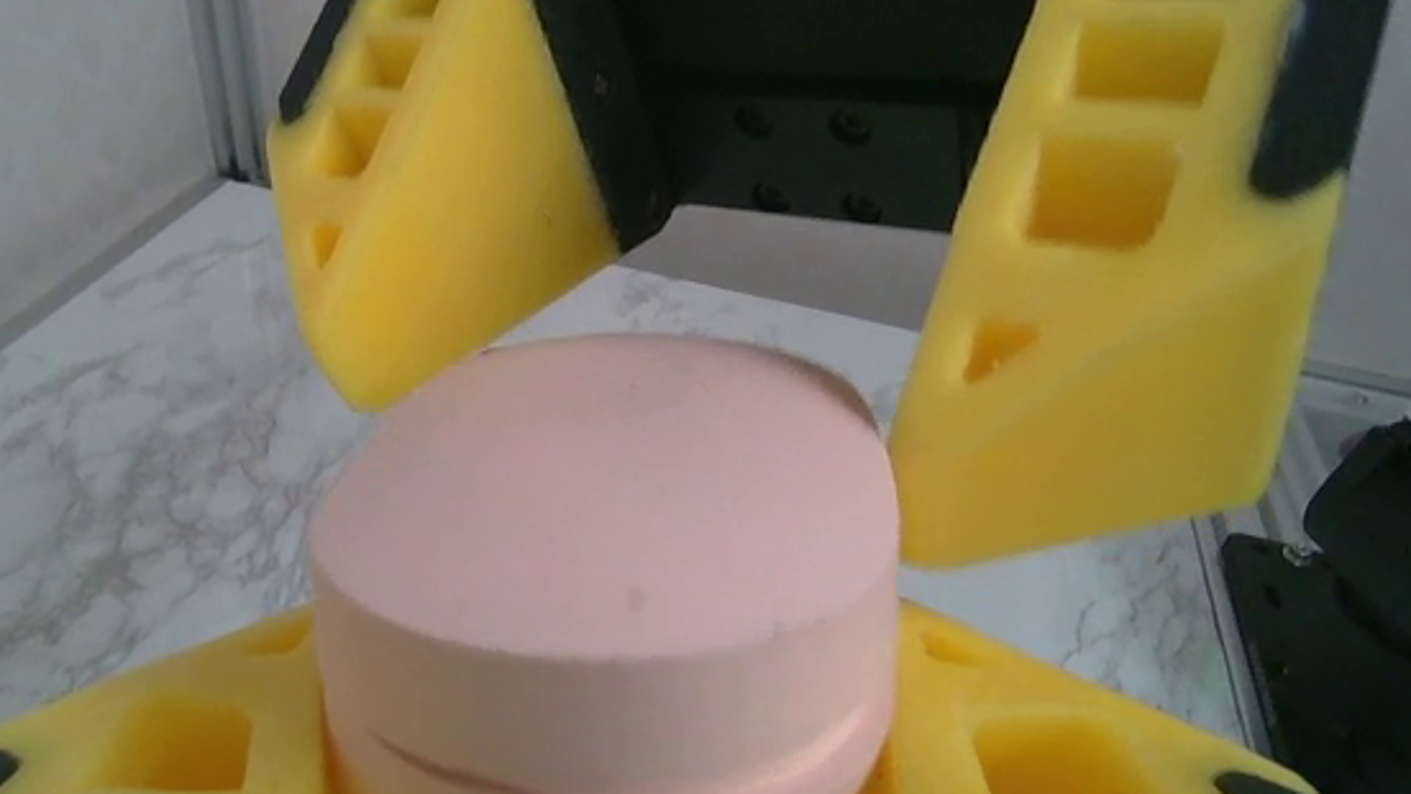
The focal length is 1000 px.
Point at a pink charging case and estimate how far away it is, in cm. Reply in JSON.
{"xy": [605, 608], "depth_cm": 5.7}
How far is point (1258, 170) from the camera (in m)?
0.072
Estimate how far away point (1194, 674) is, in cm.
47.6
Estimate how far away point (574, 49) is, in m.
0.143
